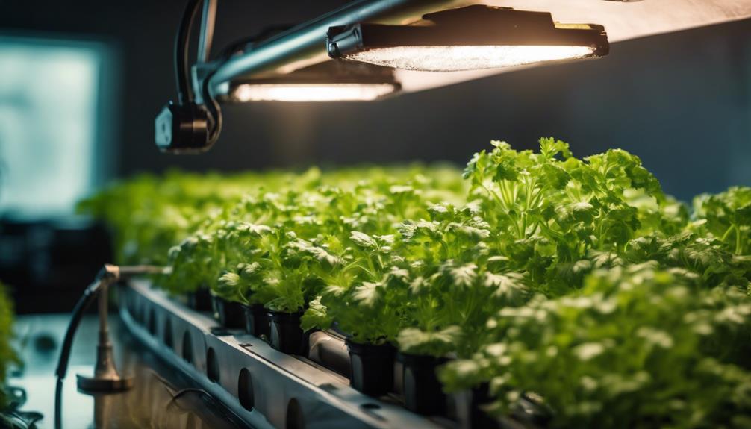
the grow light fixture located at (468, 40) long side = 0.287 meters
